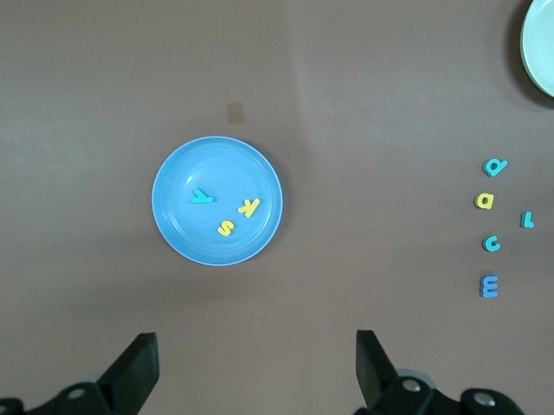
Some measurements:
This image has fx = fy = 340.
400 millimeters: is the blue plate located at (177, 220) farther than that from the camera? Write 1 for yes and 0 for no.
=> 1
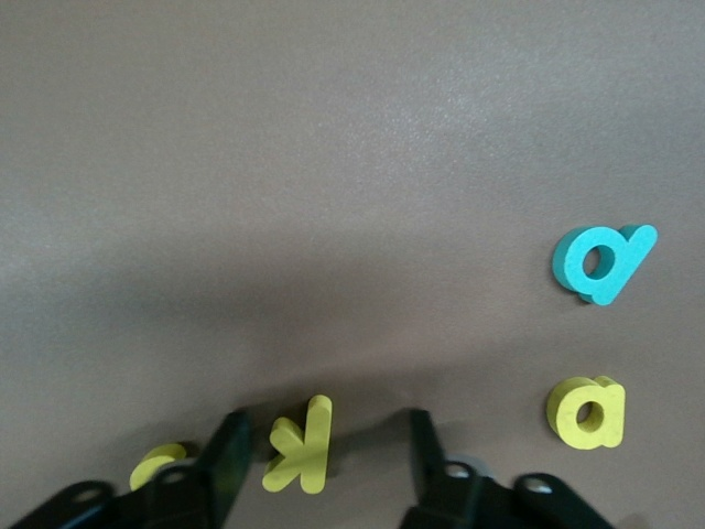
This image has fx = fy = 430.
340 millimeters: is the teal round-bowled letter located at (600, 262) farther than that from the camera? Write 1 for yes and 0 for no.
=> 0
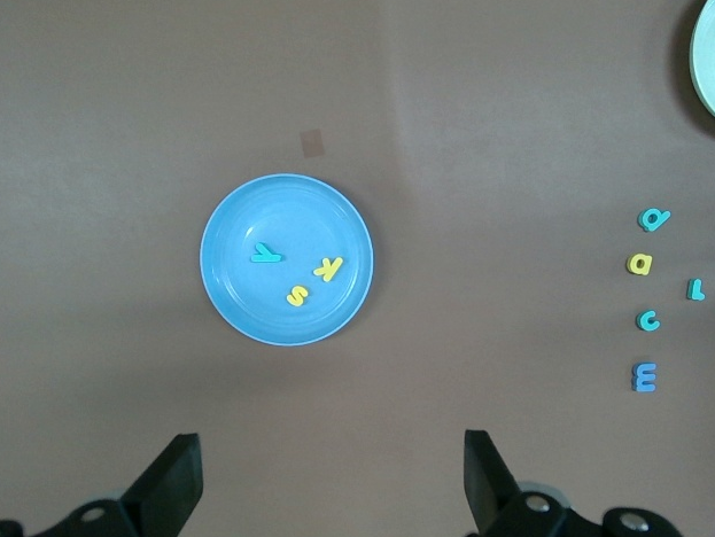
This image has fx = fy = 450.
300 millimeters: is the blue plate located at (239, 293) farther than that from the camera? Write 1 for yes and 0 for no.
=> 1
